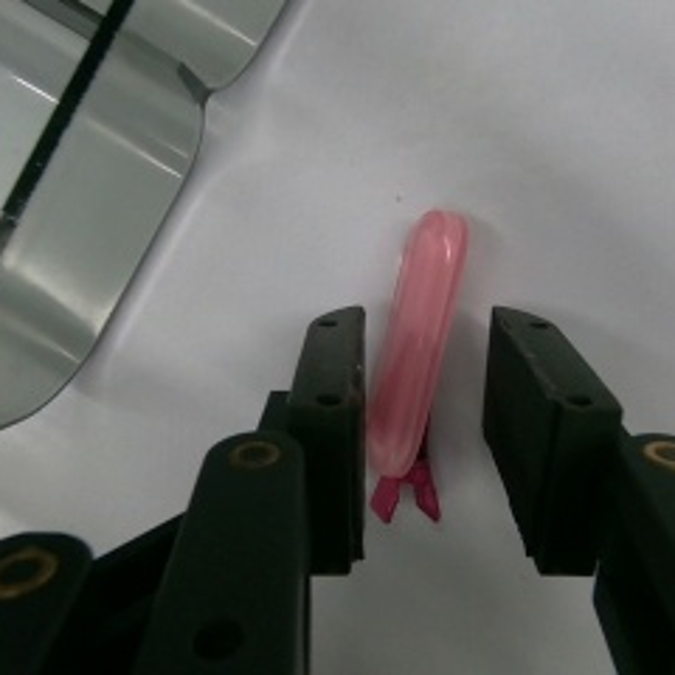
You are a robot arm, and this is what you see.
The small pink tube appears at a camera distance of 4.2 inches.
Measured end to end, the small pink tube is approximately 1.9 inches.
